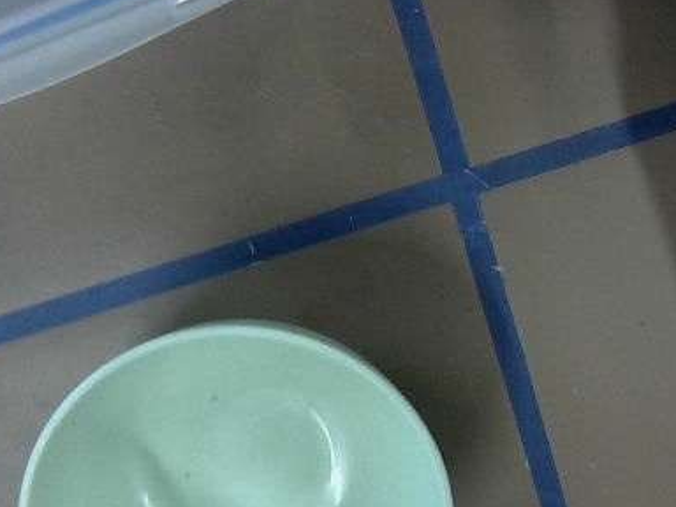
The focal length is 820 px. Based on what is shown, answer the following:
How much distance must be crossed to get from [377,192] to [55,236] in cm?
11.5

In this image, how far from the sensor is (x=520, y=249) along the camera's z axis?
0.296m

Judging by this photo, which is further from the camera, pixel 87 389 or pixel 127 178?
pixel 127 178

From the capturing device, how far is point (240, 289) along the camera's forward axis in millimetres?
301

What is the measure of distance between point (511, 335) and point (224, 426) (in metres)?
0.112

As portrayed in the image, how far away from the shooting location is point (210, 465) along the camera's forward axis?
0.310 m

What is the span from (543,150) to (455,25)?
5.4 cm

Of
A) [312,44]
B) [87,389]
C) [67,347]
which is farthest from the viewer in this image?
[67,347]

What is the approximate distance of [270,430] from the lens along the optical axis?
0.304 m

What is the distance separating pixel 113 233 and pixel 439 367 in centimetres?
12.8

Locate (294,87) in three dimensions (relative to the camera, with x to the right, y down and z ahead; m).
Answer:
(-0.015, -0.057, 0.285)

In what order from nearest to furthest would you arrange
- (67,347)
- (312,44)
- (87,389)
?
1. (87,389)
2. (312,44)
3. (67,347)

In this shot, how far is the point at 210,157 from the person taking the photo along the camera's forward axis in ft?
0.955

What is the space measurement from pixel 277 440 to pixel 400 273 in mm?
77

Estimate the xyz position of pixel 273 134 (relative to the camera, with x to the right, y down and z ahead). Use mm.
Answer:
(-22, -41, 289)

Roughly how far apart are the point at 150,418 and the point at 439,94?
15.6cm

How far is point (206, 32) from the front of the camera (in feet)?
0.924

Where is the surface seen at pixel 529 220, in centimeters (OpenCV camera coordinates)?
(6.9, -1.2, 29.3)

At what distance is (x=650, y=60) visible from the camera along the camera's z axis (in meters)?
0.280

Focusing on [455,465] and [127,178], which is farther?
[455,465]

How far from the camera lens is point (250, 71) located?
284mm

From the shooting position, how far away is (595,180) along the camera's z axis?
11.41 inches
